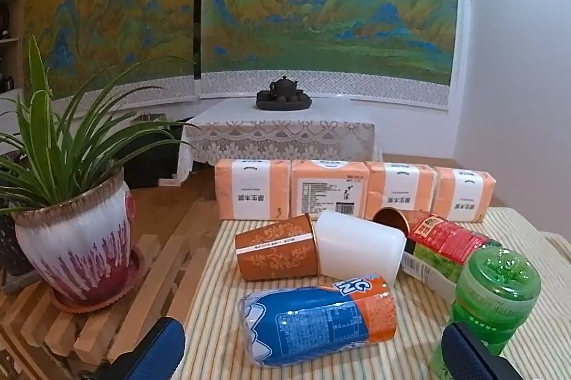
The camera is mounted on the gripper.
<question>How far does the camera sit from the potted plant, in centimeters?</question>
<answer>25.2 cm or so.</answer>
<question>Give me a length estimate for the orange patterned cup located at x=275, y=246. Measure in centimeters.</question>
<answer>Looks like 8.6 cm.</answer>
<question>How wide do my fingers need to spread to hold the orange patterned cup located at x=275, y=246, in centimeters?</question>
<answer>6.0 cm, roughly.</answer>
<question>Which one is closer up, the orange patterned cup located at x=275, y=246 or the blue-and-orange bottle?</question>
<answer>The blue-and-orange bottle.</answer>
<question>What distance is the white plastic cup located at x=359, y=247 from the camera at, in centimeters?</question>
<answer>The depth is 32.5 cm.</answer>
